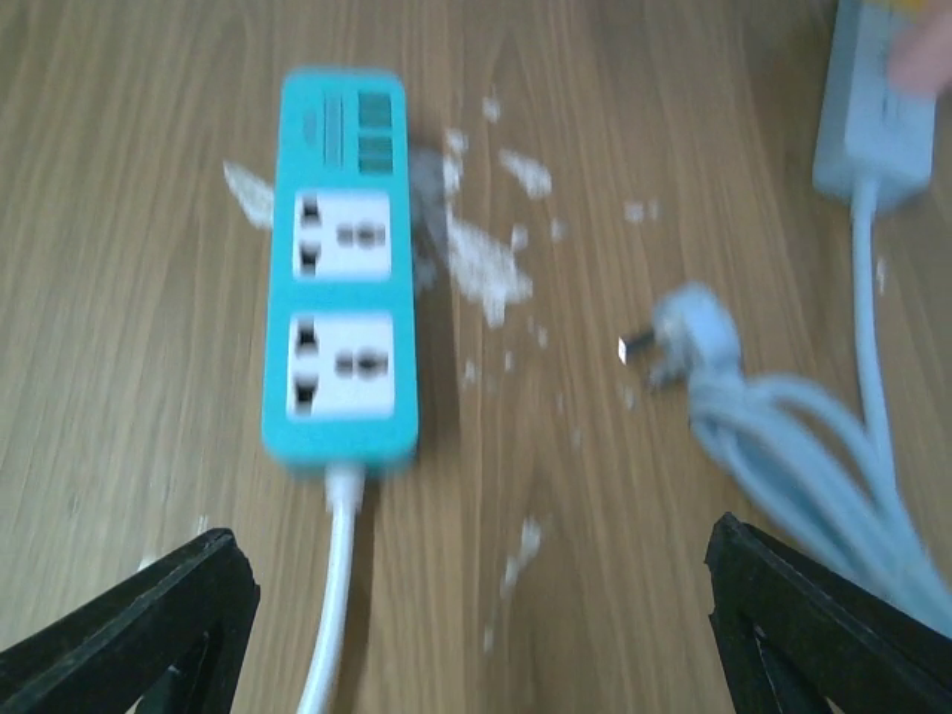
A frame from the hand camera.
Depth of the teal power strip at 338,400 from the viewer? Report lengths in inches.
7.3 in
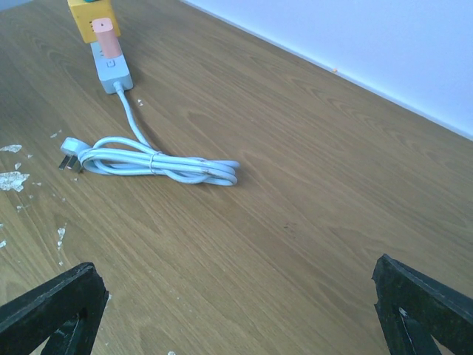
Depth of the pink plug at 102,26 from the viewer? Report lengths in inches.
16.6 in
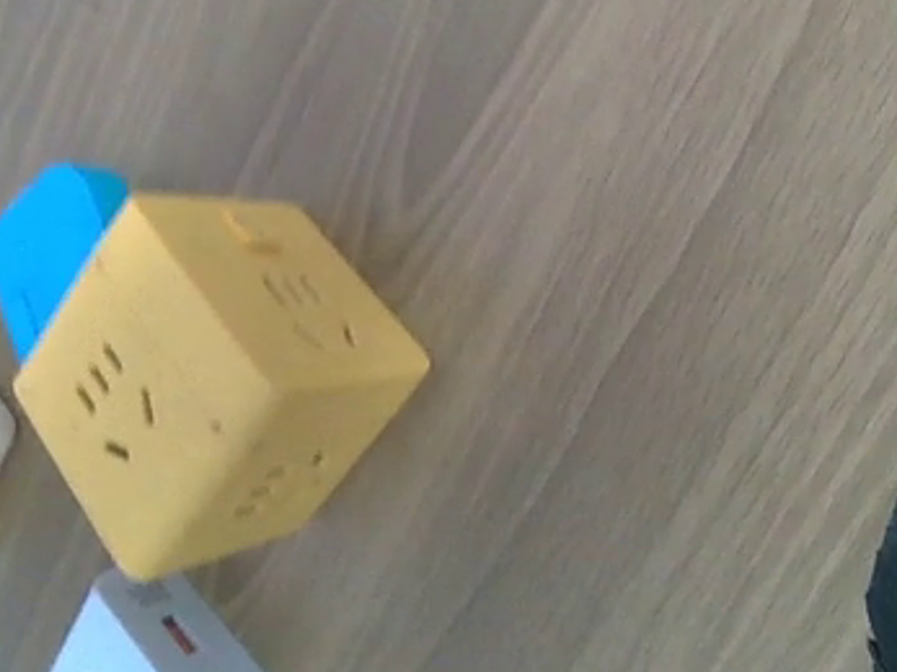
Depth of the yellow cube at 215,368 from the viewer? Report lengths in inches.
7.8 in
